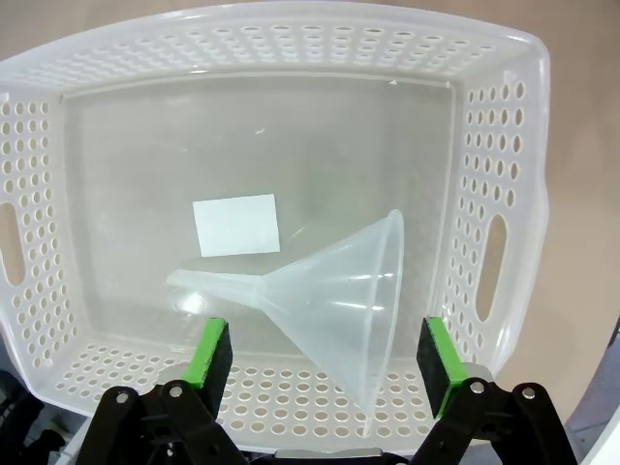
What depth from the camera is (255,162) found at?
200 mm

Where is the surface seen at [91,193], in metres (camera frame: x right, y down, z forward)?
(-0.152, -0.031, 0.208)

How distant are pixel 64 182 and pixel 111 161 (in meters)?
0.047

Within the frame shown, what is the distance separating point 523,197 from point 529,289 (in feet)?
0.137

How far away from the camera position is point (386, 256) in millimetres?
214

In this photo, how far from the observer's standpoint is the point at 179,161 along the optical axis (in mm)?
201

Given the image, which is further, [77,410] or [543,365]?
[543,365]

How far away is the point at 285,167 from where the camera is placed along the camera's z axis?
201mm

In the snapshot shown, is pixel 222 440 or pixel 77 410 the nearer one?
pixel 222 440

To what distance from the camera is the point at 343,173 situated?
0.659 ft

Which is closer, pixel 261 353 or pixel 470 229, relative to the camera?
pixel 470 229

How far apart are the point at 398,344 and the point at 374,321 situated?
2.8 cm

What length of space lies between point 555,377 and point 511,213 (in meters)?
0.213

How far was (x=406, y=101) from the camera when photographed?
18.7 centimetres

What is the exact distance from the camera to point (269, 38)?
0.133m

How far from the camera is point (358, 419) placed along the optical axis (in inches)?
7.43

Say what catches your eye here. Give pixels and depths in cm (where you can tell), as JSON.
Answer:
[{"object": "clear funnel", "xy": [329, 292]}, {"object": "white label", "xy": [234, 226], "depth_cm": 21.1}]

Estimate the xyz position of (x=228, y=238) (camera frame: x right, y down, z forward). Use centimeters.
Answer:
(-5.2, 0.0, 21.3)
